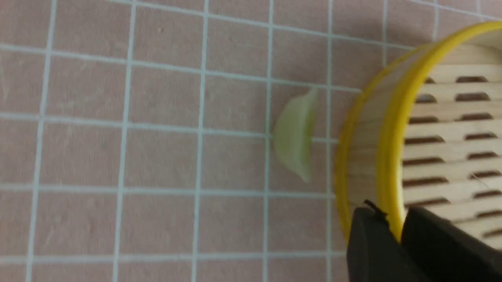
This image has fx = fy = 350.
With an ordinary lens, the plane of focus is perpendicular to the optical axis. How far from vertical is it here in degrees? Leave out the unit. 74
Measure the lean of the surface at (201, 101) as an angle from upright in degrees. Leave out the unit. 90
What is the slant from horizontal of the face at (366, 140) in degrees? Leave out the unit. 85
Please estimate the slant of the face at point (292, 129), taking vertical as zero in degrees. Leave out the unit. 89
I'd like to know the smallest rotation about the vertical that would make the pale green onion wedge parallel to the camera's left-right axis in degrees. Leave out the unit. 83
